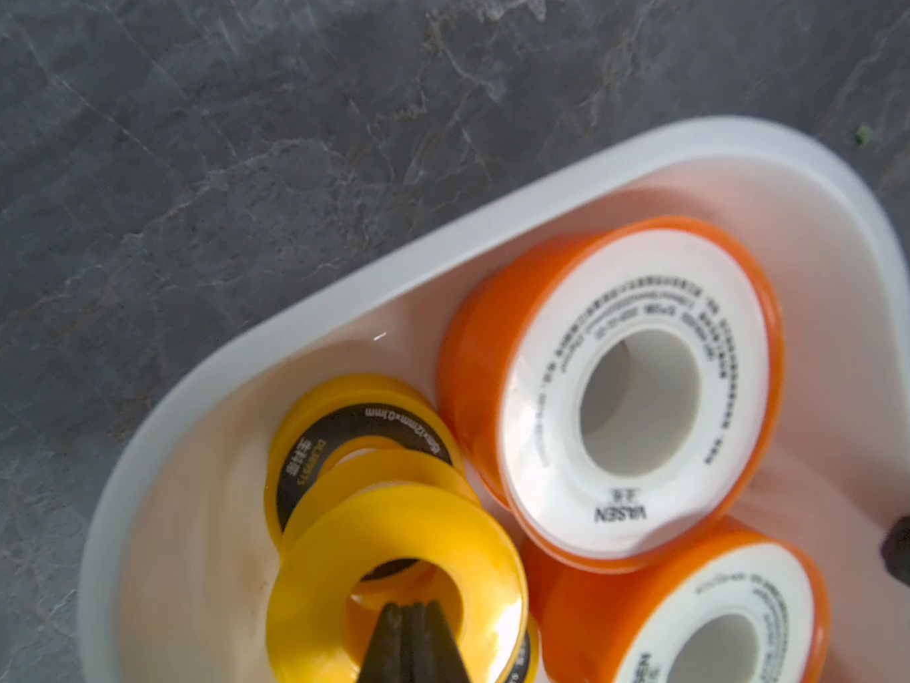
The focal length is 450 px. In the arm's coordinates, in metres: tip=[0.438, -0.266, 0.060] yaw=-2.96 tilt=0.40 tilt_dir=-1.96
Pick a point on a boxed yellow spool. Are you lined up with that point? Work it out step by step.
Boxed yellow spool: at (329, 629)
Spot straight below the gripper: (406, 610)
Offset right in the picture ≈ -0.017 m
Offset up in the picture ≈ 0.000 m
Picture right, in the arm's axes = (cos(yaw), sin(yaw)) = (cos(-2.96), sin(-2.96)) = (-0.984, -0.181)
Picture up, in the arm's axes = (-sin(yaw), cos(yaw)) = (0.181, -0.984)
Move = offset right × picture right + offset up × picture up = -0.017 × (-0.984, -0.181) + 0.000 × (0.181, -0.984) = (0.017, 0.003) m
New position = tip + move = (0.438, -0.266) + (0.017, 0.003) = (0.455, -0.263) m
Distance to move = √(0.017² + 0.003²) = 0.017 m
Lined up (within 0.02 m)? 0.017 < 0.02, so yes
